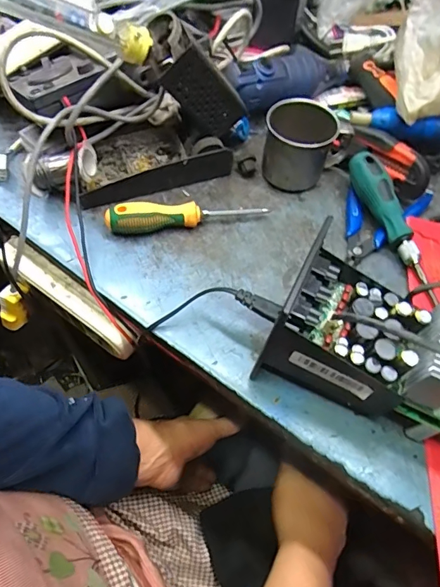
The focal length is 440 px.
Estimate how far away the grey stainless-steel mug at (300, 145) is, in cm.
44.4
